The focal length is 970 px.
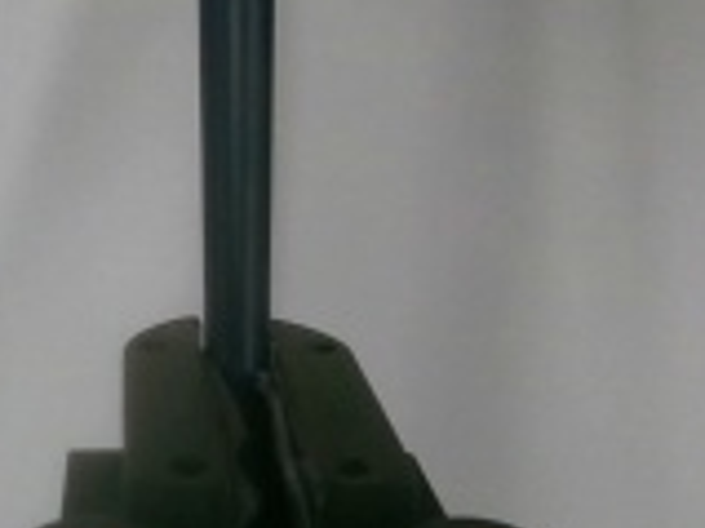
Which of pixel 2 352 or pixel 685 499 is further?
pixel 685 499

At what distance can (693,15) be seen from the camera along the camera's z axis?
26.8 centimetres

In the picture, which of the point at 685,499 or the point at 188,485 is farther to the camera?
the point at 685,499

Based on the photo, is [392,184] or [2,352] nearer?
[2,352]

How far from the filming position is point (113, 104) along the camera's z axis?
19.8cm

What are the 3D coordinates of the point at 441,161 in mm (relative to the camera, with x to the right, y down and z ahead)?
(18, -22, 219)

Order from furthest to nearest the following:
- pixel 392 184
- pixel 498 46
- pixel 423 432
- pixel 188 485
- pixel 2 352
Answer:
pixel 498 46, pixel 392 184, pixel 423 432, pixel 2 352, pixel 188 485

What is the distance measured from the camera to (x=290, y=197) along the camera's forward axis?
201 mm

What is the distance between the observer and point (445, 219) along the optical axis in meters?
0.21

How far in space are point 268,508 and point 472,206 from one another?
0.456 feet

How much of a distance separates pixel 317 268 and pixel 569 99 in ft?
0.27

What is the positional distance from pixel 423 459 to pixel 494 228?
56 mm

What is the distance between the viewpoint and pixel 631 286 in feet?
0.72

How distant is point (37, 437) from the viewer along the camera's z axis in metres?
0.16

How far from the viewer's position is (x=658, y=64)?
25.5 centimetres

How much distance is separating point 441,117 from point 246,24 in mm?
147

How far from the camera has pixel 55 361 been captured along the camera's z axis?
0.17 meters

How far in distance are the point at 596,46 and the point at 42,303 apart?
0.15 metres

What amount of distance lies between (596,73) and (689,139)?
0.03 metres

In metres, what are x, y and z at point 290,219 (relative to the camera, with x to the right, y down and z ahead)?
(-0.013, -0.009, 0.199)

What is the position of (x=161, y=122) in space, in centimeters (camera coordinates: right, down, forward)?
(-4.0, -3.0, 20.0)

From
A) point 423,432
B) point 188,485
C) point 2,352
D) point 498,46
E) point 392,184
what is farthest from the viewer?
point 498,46

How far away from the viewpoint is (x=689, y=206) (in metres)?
0.24
